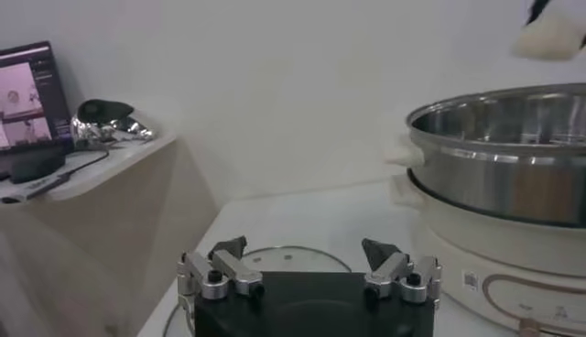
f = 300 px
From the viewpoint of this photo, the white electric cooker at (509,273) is 11.9 in away.
